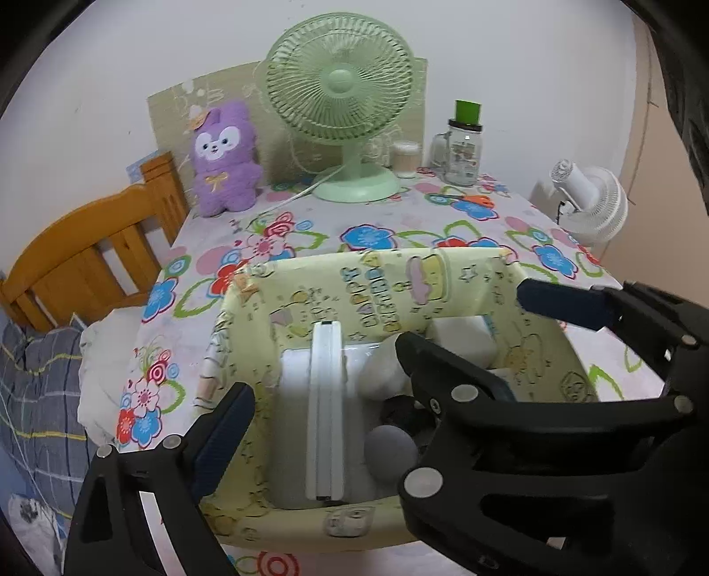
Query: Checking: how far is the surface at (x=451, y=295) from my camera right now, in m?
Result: ~0.196 m
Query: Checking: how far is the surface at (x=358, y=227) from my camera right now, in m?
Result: ~0.385 m
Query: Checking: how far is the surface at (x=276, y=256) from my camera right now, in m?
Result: ~0.343 m
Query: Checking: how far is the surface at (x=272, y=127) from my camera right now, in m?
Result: ~0.449 m
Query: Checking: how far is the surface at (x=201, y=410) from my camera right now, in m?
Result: ~0.102 m
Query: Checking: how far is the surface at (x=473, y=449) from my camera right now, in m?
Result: ~0.054 m
